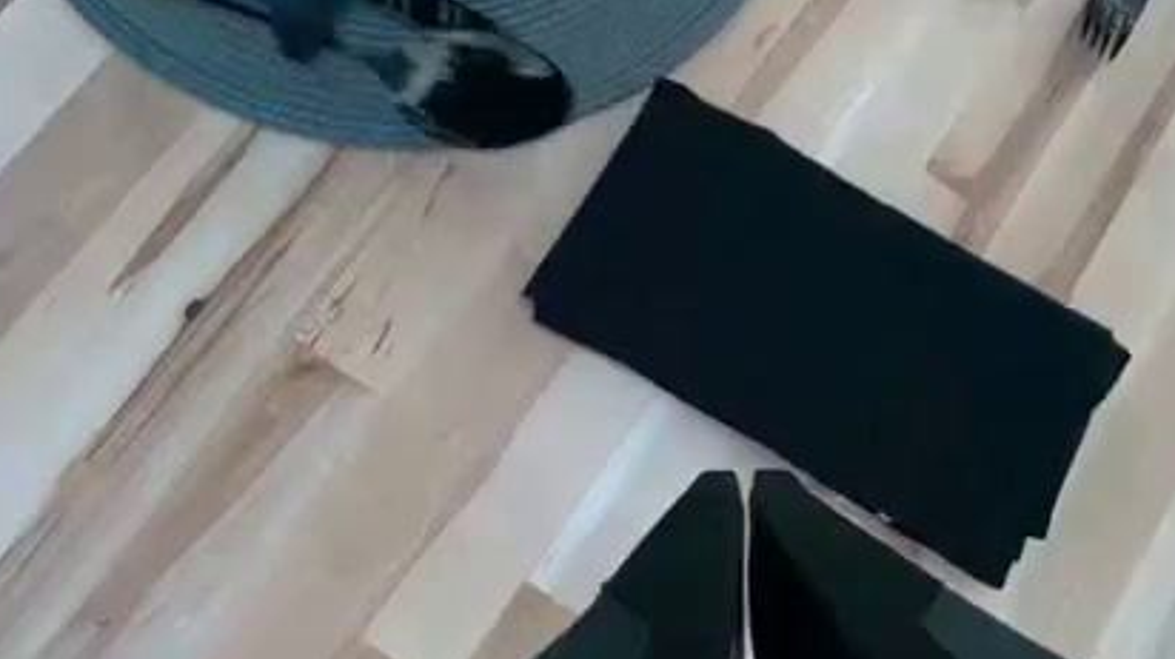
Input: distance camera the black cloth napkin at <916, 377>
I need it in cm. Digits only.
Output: 40
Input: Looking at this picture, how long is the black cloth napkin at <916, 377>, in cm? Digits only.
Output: 24
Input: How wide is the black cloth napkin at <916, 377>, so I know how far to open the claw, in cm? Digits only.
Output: 12
